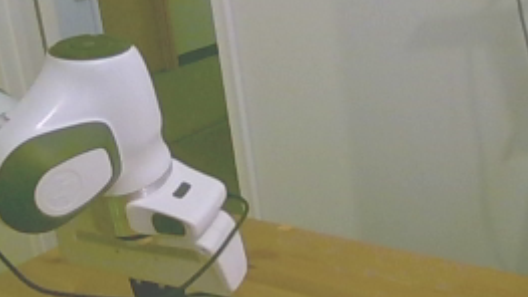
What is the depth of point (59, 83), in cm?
63.3
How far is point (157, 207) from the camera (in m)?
0.699
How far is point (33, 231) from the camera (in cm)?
62.7
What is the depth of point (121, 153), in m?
0.666
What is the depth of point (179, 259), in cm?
74.2
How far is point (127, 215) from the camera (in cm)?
70.3
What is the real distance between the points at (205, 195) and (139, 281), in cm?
14.4
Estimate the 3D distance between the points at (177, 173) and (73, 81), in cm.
14.8
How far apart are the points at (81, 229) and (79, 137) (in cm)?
18.8
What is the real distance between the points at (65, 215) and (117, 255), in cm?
16.1
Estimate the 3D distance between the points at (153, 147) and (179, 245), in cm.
10.2
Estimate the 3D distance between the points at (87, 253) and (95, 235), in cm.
2.8
